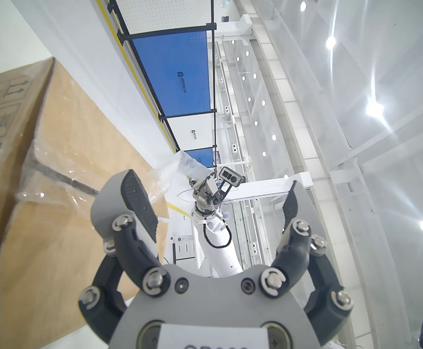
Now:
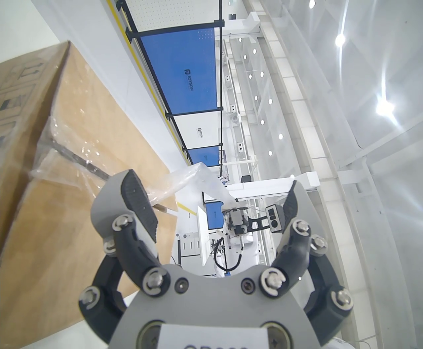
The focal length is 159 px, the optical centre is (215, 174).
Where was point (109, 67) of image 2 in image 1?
[100, 69]
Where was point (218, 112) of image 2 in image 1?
[212, 114]
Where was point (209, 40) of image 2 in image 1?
[201, 42]
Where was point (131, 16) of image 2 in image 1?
[122, 19]
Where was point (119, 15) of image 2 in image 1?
[110, 18]
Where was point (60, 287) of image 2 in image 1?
[50, 301]
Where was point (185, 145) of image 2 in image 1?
[179, 147]
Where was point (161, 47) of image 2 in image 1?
[153, 50]
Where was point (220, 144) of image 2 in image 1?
[214, 145]
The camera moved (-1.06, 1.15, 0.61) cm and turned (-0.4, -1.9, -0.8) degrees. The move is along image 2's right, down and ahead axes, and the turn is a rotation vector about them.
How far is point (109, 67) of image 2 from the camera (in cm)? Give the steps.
Match in image 1: (100, 69)
Lens distortion: too large to triangulate
Estimated depth: about 144.3 cm
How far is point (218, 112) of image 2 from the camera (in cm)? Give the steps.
Match in image 1: (212, 114)
Lens distortion: small
Without the rotation = (212, 114) rotated by (0.4, 1.9, 0.8) degrees = (218, 113)
Parallax in y = 113 - 112 = 1 px, too small to triangulate
Estimated depth: about 337.8 cm
